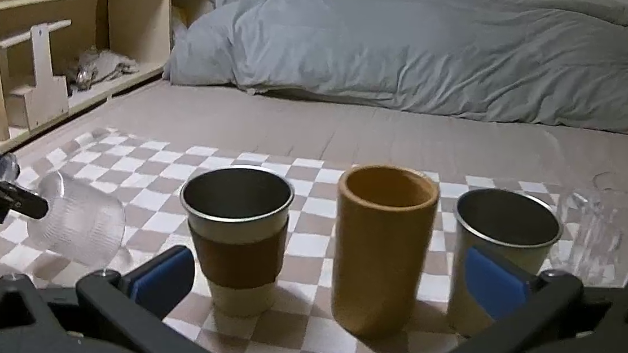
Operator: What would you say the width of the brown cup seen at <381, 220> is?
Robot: 2.5 inches
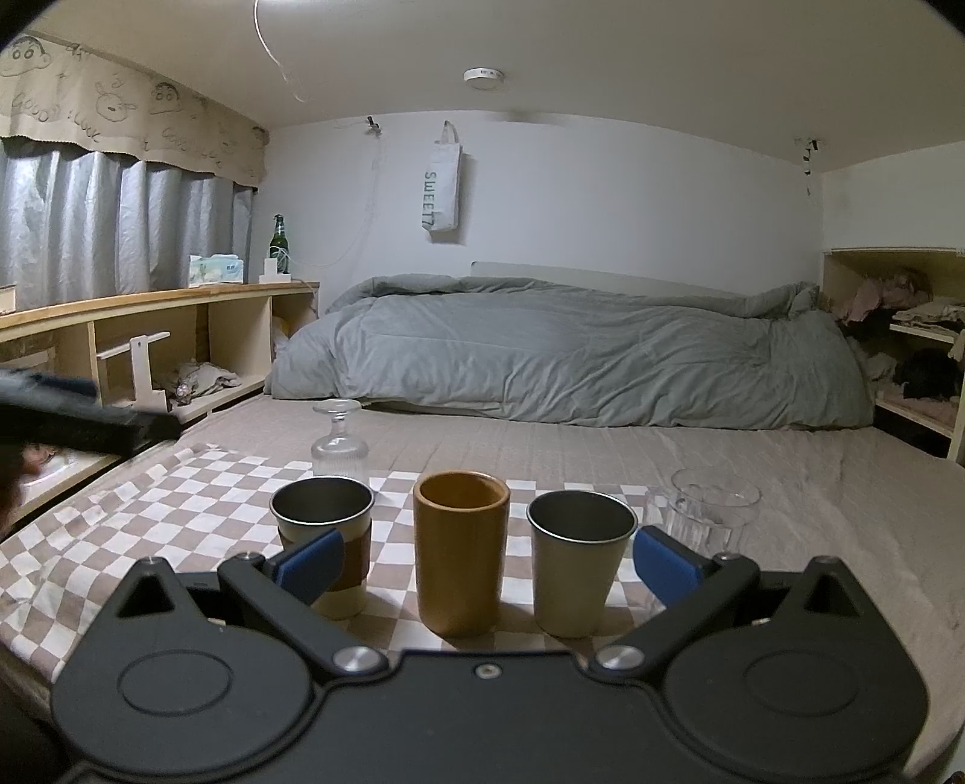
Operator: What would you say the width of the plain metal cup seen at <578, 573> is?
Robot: 2.6 inches
